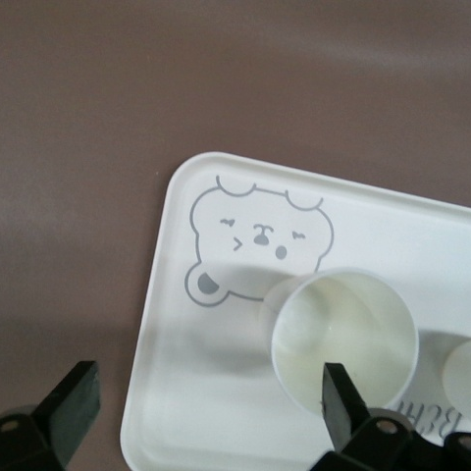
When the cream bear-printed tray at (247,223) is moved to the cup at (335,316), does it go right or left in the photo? right
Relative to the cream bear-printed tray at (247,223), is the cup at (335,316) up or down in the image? down
